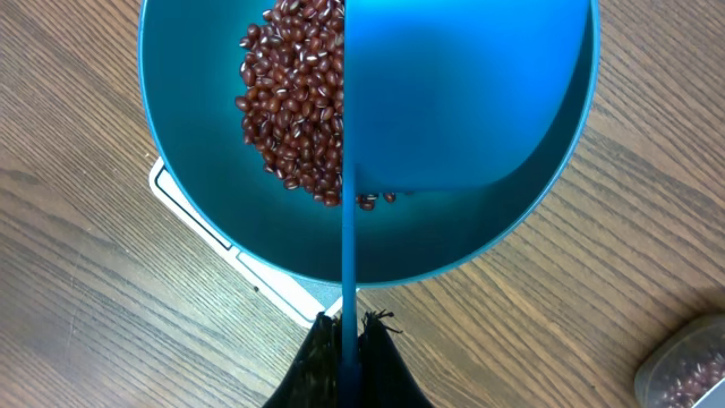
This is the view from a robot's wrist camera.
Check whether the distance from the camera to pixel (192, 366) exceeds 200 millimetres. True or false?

true

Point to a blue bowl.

(510, 227)

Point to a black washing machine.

not in the image

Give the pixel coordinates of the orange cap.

not in the image

